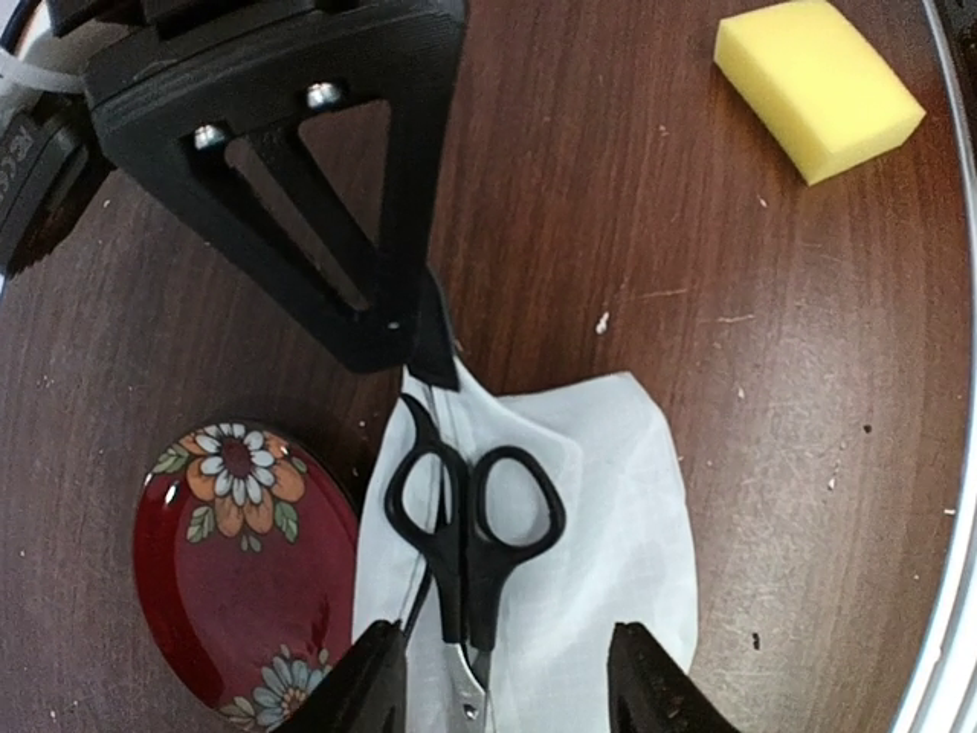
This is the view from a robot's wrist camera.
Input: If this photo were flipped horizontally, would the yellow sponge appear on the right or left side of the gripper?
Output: left
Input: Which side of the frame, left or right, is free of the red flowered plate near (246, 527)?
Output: right
